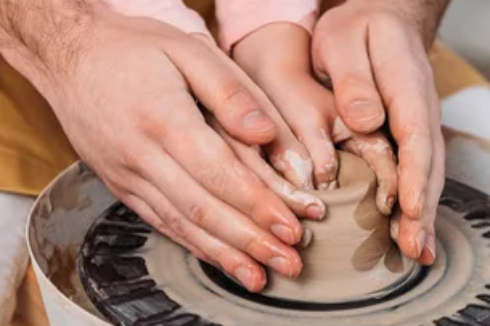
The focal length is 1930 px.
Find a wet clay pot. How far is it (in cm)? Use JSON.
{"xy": [346, 246], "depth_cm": 107.0}
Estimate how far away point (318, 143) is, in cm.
110.1
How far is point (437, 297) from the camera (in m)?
1.076
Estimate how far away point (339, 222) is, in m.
1.068
